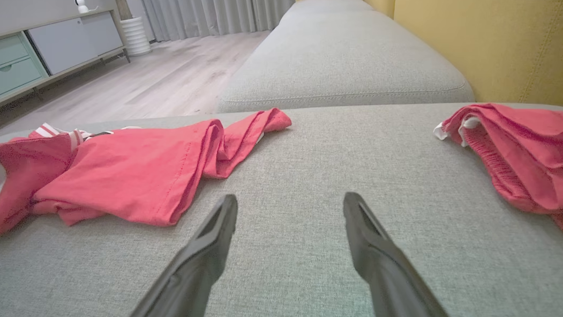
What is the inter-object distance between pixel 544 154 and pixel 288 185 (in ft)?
0.58

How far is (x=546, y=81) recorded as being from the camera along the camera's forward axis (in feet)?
1.36

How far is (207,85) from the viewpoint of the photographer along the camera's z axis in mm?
1803

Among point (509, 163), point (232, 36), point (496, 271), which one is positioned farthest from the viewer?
point (232, 36)

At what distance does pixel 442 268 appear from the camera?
0.499 feet

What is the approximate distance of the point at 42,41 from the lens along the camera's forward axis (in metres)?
1.90

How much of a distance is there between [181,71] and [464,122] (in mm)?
2338

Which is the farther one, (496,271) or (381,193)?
(381,193)

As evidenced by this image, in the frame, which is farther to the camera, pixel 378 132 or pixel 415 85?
pixel 415 85

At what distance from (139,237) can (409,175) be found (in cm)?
22.6

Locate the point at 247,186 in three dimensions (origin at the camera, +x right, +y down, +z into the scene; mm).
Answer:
(-30, 25, 232)

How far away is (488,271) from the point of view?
0.15m

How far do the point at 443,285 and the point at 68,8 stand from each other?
3.35 m

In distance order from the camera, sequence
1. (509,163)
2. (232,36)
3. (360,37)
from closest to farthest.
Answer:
(509,163), (360,37), (232,36)

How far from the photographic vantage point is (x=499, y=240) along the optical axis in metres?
0.16

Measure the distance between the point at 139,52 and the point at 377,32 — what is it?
2998 mm

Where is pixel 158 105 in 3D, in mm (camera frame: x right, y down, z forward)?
(-723, -308, 1591)

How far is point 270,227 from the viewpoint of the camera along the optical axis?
7.51 inches

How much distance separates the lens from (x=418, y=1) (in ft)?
3.11

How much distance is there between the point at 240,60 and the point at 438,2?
5.782 ft

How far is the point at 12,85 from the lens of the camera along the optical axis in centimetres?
170.7

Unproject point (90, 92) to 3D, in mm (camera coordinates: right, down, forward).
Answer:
(-1461, -503, 2050)

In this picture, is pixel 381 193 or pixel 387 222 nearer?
pixel 387 222
